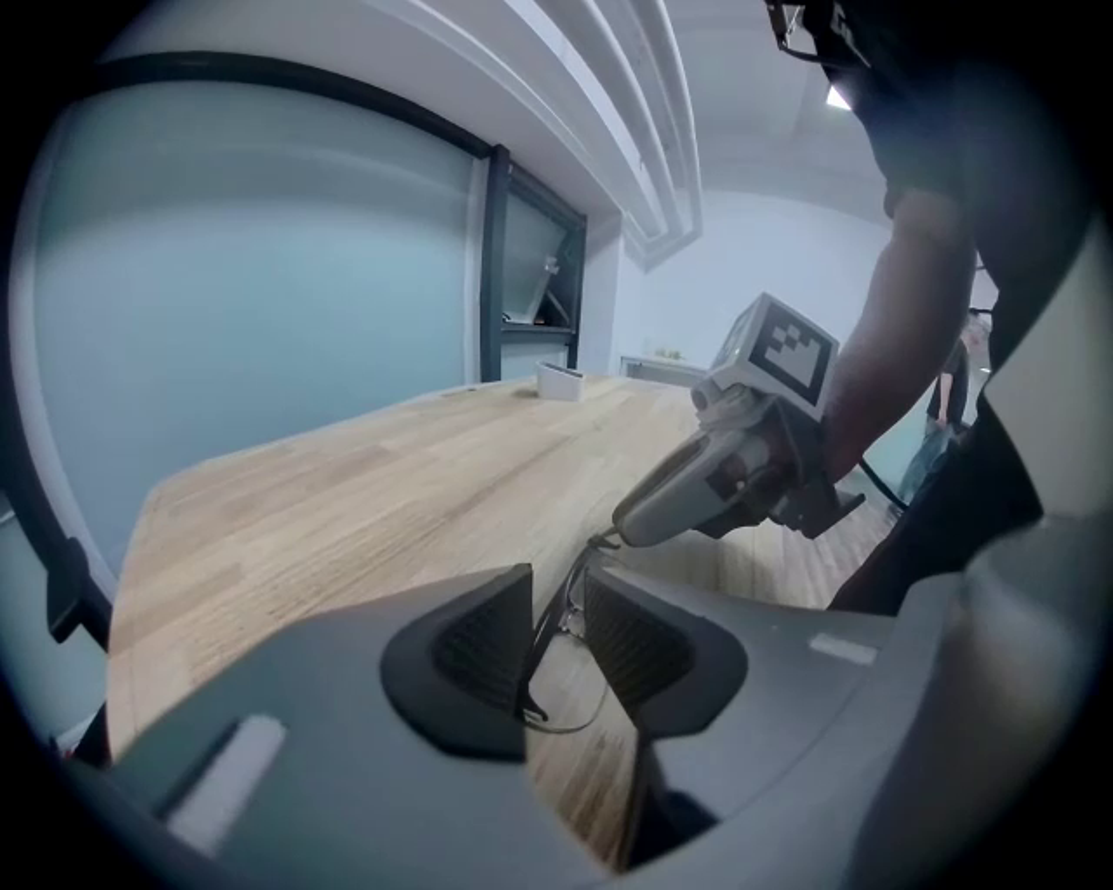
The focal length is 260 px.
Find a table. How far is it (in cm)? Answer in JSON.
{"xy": [346, 487], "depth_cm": 25.5}
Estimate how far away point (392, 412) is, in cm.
51.2
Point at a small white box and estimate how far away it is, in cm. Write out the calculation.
Location: (560, 378)
Edges: (536, 382), (583, 382)
Apparent size = 583 - 536 = 47 px
Actual size ~ 12.4 cm
Depth = focal length * actual size / apparent size = 260 * 12.4 / 47 = 68.6 cm
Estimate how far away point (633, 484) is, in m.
0.315
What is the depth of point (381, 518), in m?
0.218
